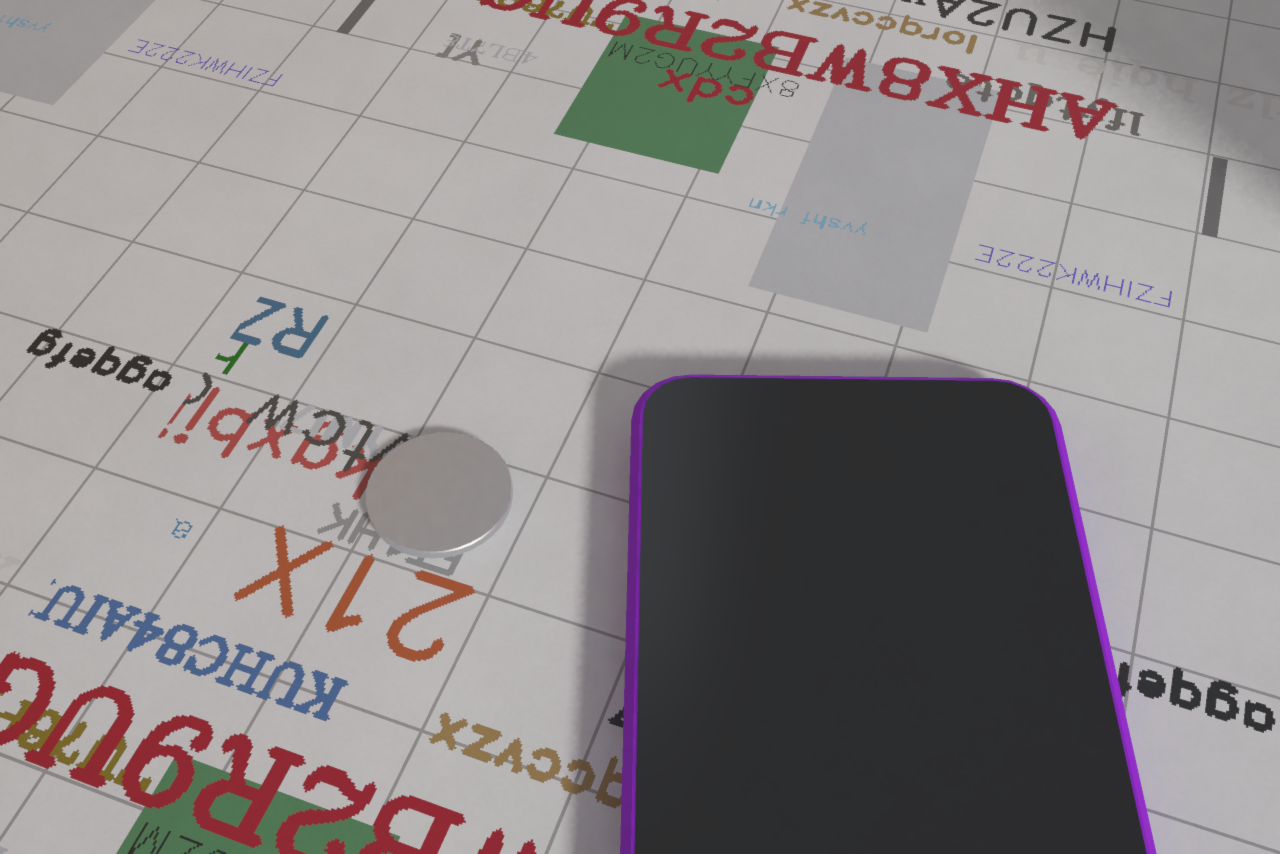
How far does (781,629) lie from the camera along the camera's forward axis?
0.20 metres

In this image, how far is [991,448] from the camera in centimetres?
21.8

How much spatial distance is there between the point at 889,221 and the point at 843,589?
9.1 centimetres

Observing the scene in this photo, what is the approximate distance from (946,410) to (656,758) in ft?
0.26

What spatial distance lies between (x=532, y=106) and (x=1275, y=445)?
0.16m

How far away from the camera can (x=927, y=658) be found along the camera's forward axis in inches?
7.66

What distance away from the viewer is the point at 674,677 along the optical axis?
0.19 meters

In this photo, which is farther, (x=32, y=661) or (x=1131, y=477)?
(x=1131, y=477)

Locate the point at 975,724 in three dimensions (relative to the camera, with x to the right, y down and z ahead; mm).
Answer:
(48, 43, 188)

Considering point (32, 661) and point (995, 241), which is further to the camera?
point (995, 241)

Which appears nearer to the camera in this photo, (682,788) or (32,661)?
(682,788)

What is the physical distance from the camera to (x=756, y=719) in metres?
0.19

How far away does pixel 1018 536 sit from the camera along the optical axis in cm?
20.8

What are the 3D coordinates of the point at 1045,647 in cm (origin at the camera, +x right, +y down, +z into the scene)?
(6.0, 3.3, 19.6)

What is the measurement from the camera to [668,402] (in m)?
0.22

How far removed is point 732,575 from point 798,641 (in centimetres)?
1.5

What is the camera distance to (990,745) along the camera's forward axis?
0.612 feet
